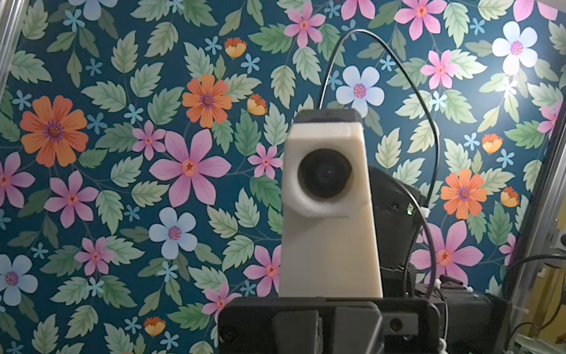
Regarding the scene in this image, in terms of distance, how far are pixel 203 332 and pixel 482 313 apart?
0.516m

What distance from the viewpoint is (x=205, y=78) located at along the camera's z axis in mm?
777

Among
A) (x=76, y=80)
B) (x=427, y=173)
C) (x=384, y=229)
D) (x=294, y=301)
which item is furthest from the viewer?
(x=76, y=80)

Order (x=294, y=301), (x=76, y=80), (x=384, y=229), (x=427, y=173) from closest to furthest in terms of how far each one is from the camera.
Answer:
(x=294, y=301)
(x=384, y=229)
(x=427, y=173)
(x=76, y=80)

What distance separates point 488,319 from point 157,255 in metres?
0.577

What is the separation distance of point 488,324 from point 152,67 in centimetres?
68.2

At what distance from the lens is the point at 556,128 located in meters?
0.726

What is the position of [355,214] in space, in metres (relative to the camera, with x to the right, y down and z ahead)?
(0.032, 0.016, 0.174)

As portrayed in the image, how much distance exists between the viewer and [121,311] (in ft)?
2.503

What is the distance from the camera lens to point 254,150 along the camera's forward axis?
0.764m

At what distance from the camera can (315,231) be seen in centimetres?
17.9

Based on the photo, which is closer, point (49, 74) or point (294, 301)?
point (294, 301)

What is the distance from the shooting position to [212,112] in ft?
2.536

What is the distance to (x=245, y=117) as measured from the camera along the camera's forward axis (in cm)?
76.8

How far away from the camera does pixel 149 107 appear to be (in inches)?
30.77

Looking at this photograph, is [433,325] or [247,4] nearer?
[433,325]

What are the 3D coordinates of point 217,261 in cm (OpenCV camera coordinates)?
(-12.1, 15.1, 75.8)

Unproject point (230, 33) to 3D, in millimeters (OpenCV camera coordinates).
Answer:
(-91, -238, 779)

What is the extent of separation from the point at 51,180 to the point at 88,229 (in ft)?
0.343

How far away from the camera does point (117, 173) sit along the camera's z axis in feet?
2.555

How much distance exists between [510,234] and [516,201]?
0.059 meters

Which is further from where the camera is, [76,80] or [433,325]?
[76,80]

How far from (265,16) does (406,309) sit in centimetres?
68.5
